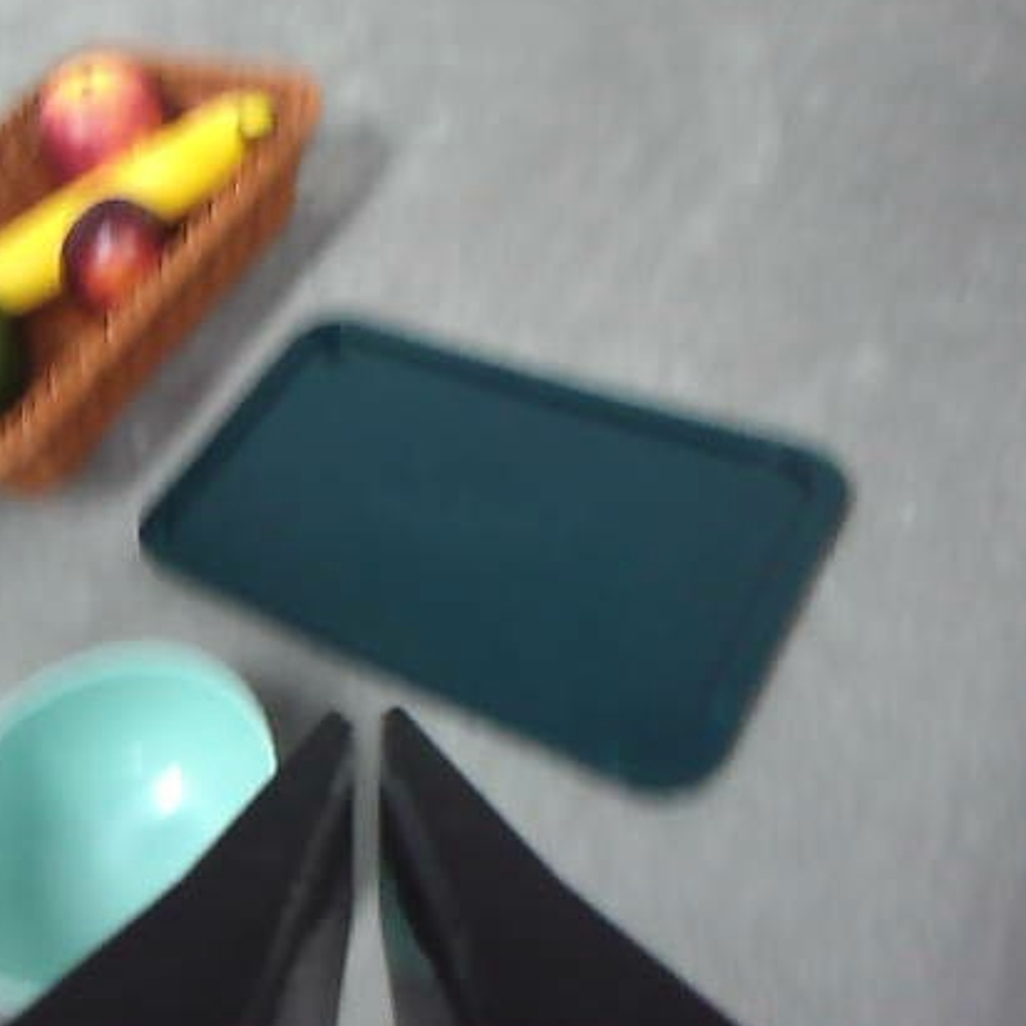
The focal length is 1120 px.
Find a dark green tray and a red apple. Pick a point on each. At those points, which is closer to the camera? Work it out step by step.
Dark green tray: at (580, 562), depth ~ 44.0 cm
Red apple: at (100, 98), depth ~ 60.6 cm
Comparison: 44.0 < 60.6
Closer to the camera: dark green tray
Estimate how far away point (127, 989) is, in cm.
7.2
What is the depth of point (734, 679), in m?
0.39
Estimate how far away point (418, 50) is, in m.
0.70
